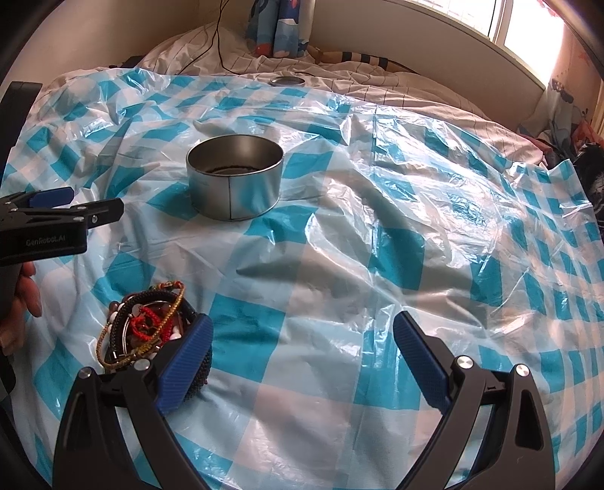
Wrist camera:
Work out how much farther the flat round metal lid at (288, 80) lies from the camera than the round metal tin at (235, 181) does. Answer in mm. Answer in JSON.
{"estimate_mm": 368}
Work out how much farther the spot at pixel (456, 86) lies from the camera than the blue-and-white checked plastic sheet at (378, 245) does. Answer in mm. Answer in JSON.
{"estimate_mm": 446}
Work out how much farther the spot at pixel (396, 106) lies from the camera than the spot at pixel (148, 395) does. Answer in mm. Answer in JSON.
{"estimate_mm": 457}
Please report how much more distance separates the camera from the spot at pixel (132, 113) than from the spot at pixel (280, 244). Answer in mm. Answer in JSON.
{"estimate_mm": 138}
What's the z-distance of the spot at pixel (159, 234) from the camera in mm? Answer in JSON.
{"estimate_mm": 178}
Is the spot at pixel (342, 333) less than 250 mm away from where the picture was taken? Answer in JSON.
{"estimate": true}
